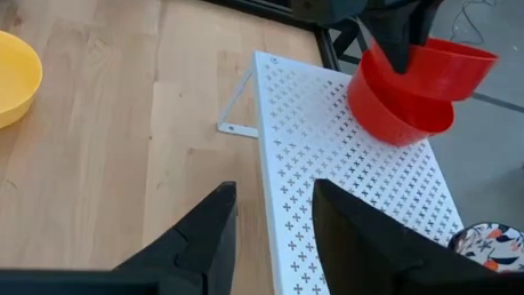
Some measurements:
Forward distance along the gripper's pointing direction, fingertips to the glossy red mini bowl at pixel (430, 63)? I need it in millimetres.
Around 230 millimetres
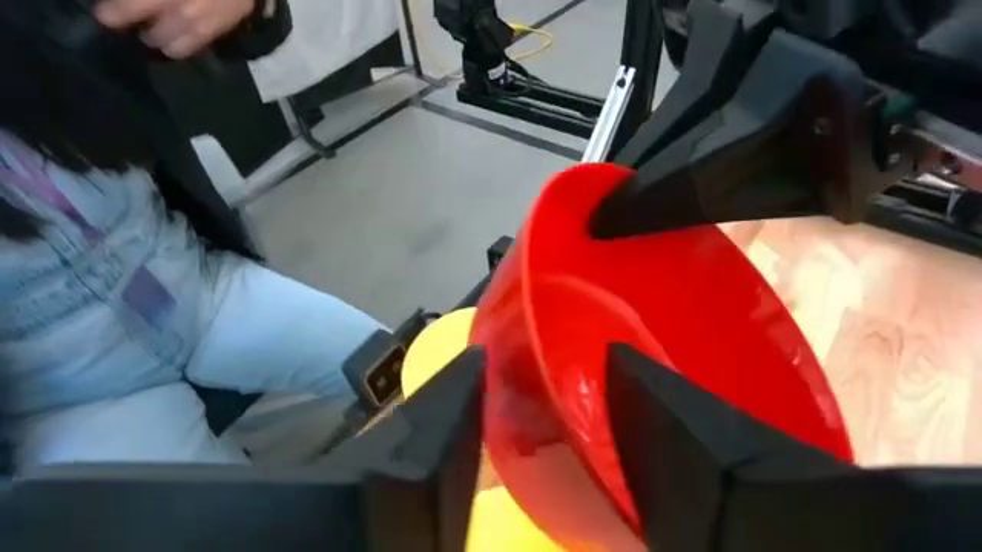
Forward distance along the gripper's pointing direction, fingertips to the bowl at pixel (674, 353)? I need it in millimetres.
Around 67 millimetres
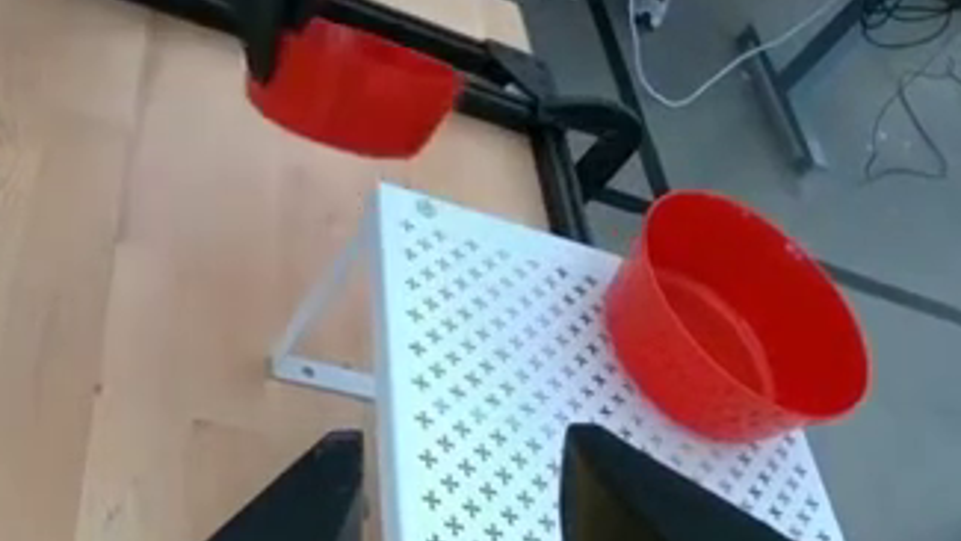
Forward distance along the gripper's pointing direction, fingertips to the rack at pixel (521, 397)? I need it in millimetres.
Around 246 millimetres
